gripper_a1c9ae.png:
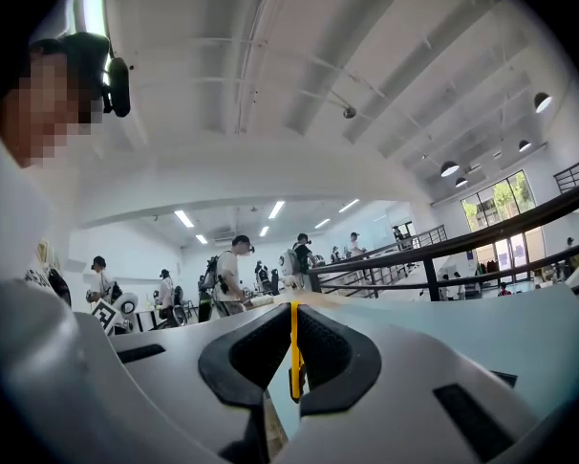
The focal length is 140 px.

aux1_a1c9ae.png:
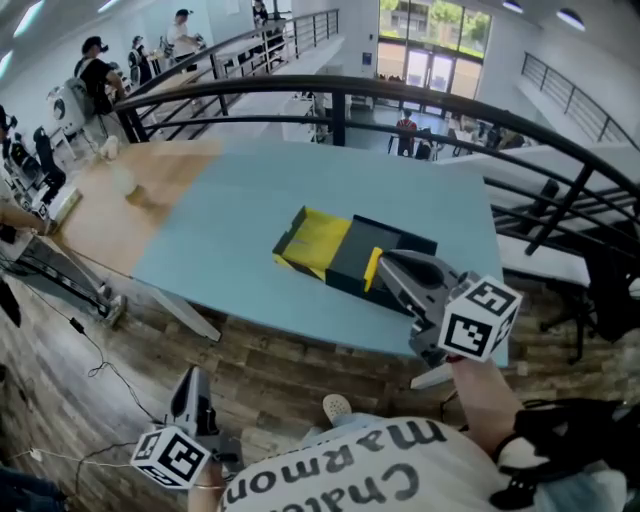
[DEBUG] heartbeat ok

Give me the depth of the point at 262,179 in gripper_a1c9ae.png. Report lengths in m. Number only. 2.02
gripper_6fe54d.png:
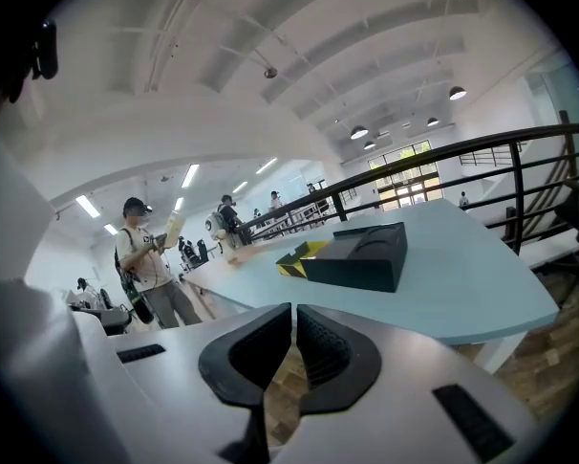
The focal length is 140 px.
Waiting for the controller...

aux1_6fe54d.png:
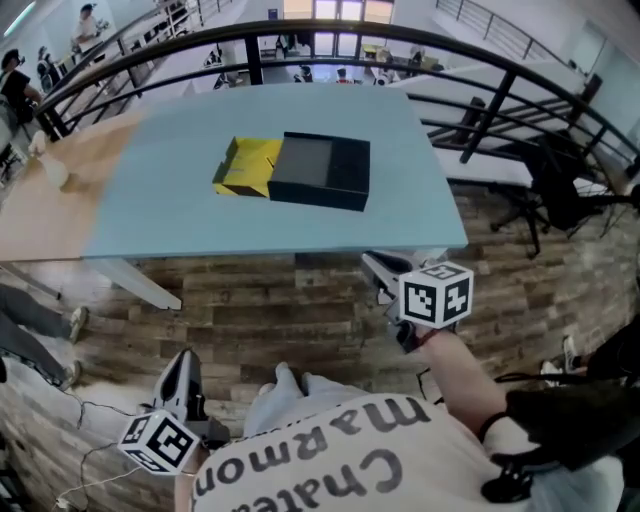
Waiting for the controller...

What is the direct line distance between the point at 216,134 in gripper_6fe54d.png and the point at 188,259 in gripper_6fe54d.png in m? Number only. 3.21
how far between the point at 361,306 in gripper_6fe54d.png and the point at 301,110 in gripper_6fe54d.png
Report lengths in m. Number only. 5.20
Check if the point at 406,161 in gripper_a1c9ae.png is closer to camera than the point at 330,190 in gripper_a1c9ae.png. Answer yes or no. no
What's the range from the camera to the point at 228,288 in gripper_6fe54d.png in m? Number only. 0.68
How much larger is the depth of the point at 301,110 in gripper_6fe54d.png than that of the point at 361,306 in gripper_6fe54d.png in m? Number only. 3.41
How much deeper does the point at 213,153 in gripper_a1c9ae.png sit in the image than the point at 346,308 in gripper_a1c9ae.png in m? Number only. 0.99
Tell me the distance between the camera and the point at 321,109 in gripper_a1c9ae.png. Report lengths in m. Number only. 2.03
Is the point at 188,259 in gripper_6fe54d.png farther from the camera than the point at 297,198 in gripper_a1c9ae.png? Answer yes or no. yes
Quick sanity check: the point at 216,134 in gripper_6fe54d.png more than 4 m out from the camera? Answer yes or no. no
